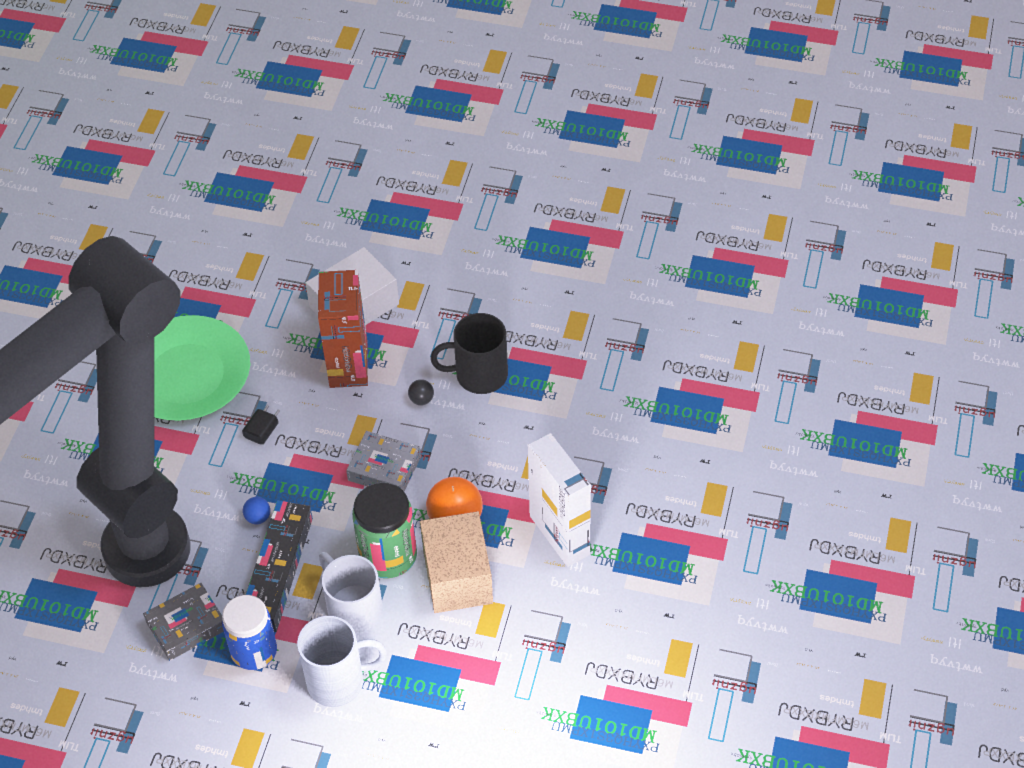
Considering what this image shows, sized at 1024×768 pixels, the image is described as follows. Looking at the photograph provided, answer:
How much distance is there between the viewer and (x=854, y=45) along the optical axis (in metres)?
3.38

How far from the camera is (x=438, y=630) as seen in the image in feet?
8.91

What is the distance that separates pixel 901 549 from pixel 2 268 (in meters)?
1.46

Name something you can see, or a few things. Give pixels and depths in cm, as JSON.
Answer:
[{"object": "box", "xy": [184, 621], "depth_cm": 270.1}]

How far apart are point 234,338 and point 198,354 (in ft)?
0.20

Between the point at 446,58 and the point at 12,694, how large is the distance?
1.34m

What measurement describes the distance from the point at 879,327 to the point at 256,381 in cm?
95.5

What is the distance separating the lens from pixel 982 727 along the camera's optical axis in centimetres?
260.8

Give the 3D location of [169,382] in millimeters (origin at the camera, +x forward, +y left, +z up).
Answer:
(2975, 519, 2)

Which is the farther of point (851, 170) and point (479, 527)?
point (851, 170)

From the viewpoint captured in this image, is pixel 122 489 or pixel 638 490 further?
pixel 638 490

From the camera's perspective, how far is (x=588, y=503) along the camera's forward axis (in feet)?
8.76

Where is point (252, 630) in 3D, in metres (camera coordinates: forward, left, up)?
(2.603, 0.344, -0.327)

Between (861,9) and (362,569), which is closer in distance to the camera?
(362,569)

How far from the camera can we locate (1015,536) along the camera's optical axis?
2.78 meters

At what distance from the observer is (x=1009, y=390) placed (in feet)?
9.63

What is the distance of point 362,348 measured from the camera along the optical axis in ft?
9.49

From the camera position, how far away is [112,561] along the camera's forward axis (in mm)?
2752
